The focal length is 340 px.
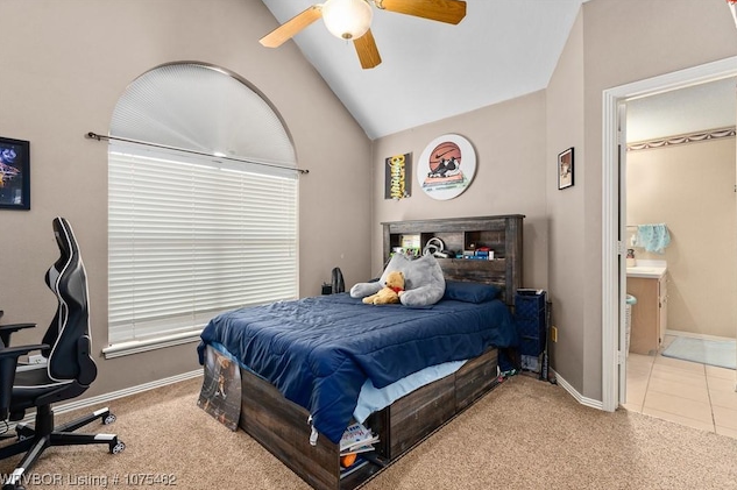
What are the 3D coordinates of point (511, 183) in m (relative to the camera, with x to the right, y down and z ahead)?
(1.45, -0.63, 3.50)

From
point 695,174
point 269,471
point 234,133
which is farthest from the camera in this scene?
point 695,174

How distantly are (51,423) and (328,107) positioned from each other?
376cm

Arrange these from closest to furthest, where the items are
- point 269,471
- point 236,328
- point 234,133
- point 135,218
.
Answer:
point 269,471, point 236,328, point 135,218, point 234,133

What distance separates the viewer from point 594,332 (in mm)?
2505

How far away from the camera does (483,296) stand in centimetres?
302

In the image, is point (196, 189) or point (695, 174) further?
point (695, 174)

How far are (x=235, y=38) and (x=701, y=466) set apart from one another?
466cm

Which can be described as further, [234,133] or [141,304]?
[234,133]

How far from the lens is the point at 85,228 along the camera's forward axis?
2577mm

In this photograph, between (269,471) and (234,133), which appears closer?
(269,471)

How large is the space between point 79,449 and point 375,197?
3.76m

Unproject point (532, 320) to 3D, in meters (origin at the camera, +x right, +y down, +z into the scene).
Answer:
(1.43, 0.66, 3.00)

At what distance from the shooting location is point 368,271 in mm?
4734

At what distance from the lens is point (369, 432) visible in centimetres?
190

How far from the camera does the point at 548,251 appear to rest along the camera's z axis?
324 centimetres

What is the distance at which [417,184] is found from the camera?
4256 mm

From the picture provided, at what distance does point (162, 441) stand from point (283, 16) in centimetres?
389

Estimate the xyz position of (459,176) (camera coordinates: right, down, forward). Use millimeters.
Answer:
(1020, -771, 3874)

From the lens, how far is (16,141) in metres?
2.29

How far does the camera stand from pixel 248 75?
136 inches

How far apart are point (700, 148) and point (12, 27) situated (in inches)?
260

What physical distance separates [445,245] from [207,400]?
2.69 m
